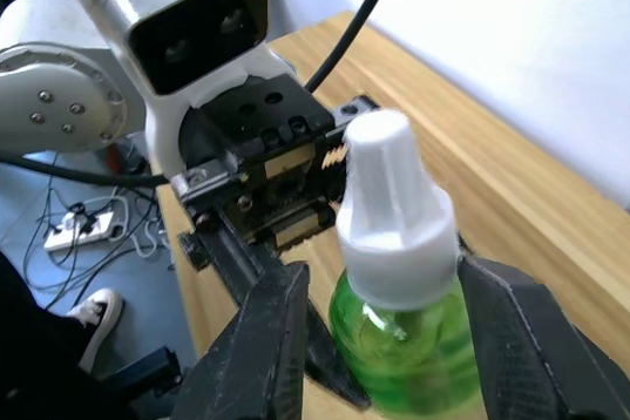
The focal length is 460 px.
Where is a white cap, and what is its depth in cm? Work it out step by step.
Position in the image: (397, 218)
Opposite edges: (337, 221), (449, 200)
Size in pixels = √((449 − 337)² + (221 − 200)²) = 114 px
True size ≈ 2.3 cm
Distance from the camera = focal length × true size / size in pixels = 460 × 2.3 / 114 = 9.3 cm
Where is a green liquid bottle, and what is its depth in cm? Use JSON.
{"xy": [399, 318], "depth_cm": 10.2}
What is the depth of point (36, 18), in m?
0.181
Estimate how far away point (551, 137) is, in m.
0.345
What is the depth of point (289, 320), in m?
0.074
